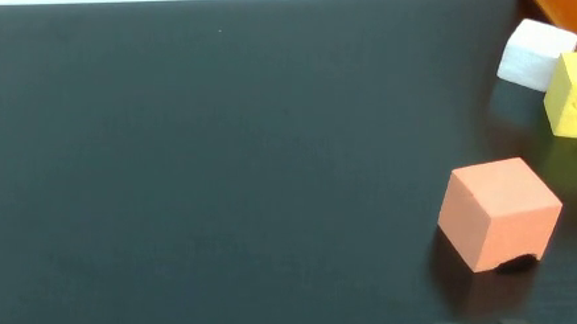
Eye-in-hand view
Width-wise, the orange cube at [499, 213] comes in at 6.0 cm.
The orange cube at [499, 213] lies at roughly 37.6 cm from the camera.
